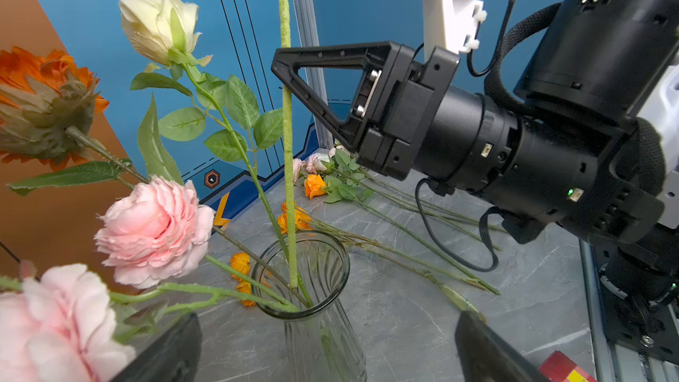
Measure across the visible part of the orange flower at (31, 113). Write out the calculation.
Physical size ~ 7.4 cm
Edge pixels: (24, 161), (41, 57)
Apparent size = sqrt((41 - 24)**2 + (161 - 57)**2) = 105 px
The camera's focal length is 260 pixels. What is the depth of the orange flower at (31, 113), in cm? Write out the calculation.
Distance = focal length * physical size / apparent size = 260 * 7.4 / 105 = 18.3 cm
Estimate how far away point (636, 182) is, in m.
0.16
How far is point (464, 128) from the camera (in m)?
0.15
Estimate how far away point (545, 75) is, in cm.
15.1
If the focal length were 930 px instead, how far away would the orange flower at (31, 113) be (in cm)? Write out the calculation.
Distance = focal length * physical size / apparent size = 930 * 7.4 / 105 = 65.5 cm
